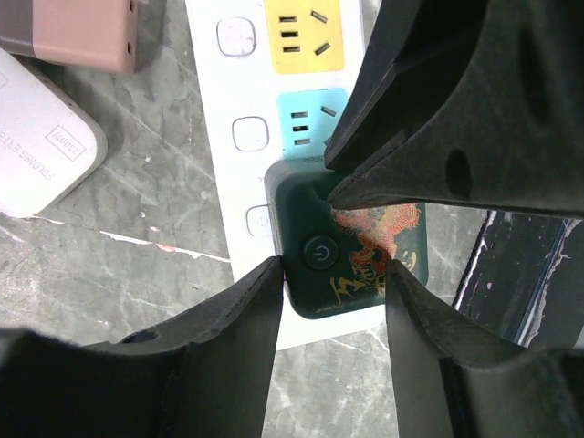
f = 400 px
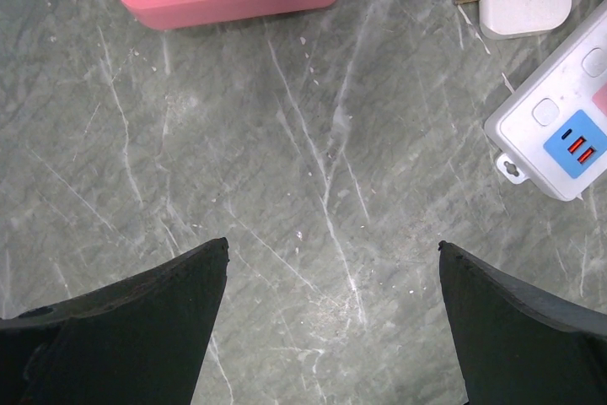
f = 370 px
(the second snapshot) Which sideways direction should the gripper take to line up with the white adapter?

right

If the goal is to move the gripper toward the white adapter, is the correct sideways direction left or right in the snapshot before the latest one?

left

